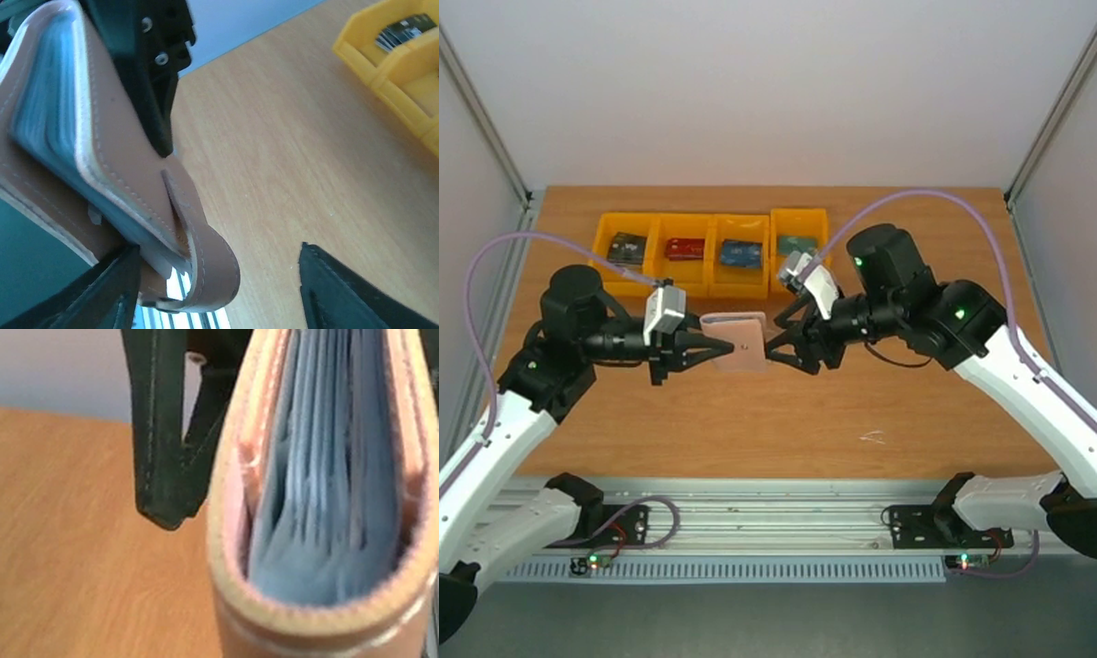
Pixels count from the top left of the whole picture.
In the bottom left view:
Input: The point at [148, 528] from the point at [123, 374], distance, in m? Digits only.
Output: 0.258
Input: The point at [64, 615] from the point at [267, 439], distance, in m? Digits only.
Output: 0.527
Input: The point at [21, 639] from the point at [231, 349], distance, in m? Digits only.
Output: 0.421
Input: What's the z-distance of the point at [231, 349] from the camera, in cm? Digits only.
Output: 18.4
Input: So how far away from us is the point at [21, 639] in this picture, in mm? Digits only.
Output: 540
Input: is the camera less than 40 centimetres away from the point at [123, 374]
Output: no
